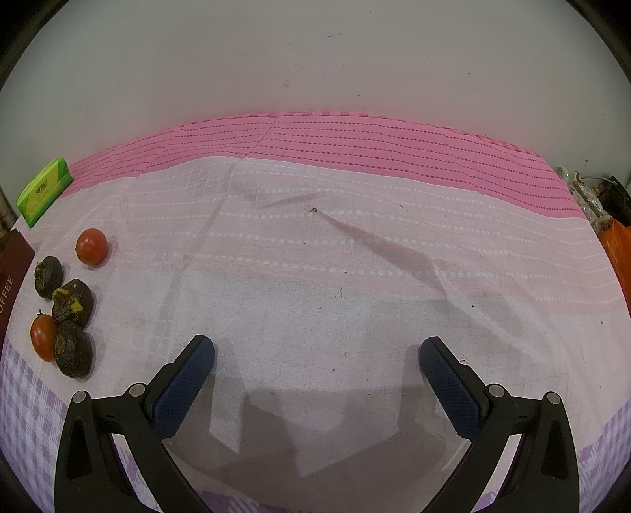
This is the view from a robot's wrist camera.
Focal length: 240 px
- Does the cloth @ (x=315, y=276) or the spot at pixel (x=129, y=146) sit farther from the camera?
= spot at pixel (x=129, y=146)
- What distance separates the spot at pixel (x=149, y=107) from the camera? In centimeters, please.
= 27.0
- Which is at less depth: the spot at pixel (x=478, y=131) or the spot at pixel (x=413, y=196)?
= spot at pixel (x=413, y=196)
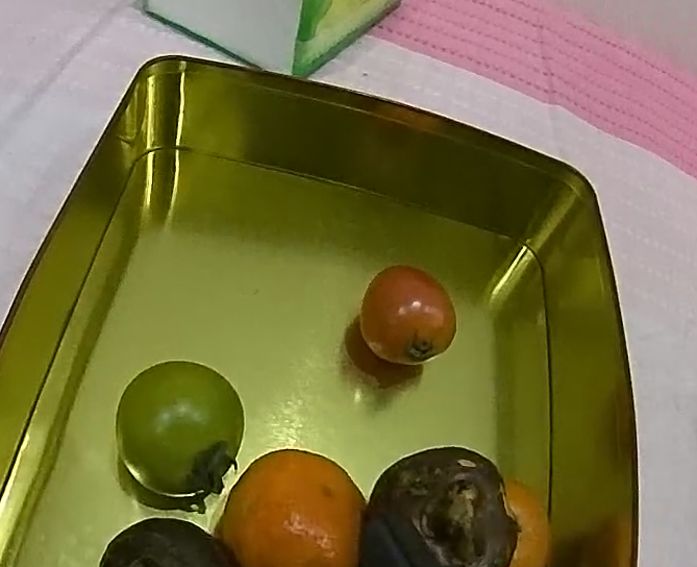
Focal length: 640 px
- Does the spot at pixel (x=516, y=288) or the gold tin @ (x=603, y=269) sit farther from the camera?
= spot at pixel (x=516, y=288)
- What distance separates the spot at pixel (x=264, y=152) from the camera? In centimeters, please.
= 25.2
- Which is at less depth: the spot at pixel (x=189, y=215) or the spot at pixel (x=134, y=442)?
= spot at pixel (x=134, y=442)
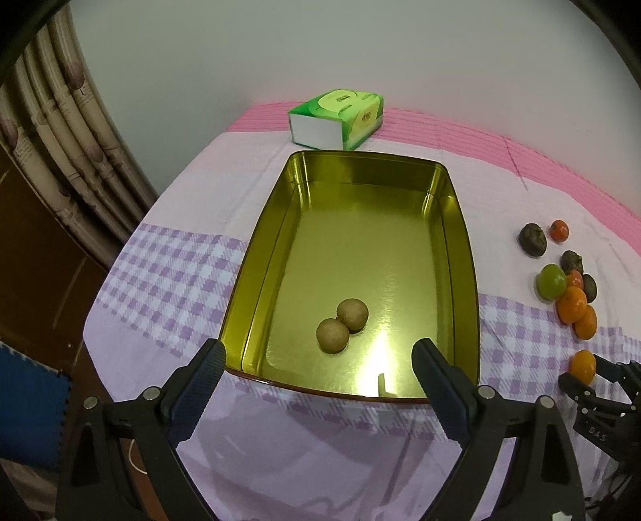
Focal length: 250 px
- Does the spot at pixel (x=339, y=287) or the tin @ (x=466, y=257) sit farther from the camera?
= spot at pixel (x=339, y=287)
- What distance separates the spot at pixel (x=373, y=75) from the camera? In centimeters, please.
= 36.4
- Which is at less depth: the green tissue pack @ (x=340, y=116) or the spot at pixel (x=208, y=347)?
= spot at pixel (x=208, y=347)
